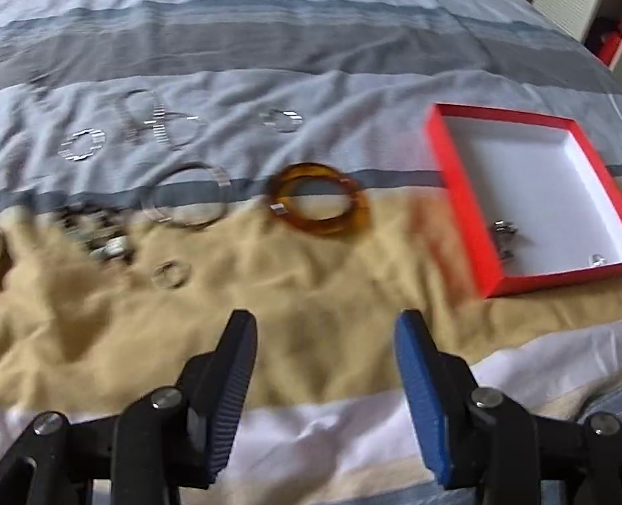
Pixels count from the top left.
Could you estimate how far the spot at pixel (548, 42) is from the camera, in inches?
26.0 inches
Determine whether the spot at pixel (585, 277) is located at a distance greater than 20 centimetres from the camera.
yep
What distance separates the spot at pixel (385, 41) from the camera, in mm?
534 millimetres
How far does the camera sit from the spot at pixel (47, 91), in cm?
38.6 centimetres
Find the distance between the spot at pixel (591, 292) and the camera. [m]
0.317 metres
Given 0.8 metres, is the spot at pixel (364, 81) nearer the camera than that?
yep
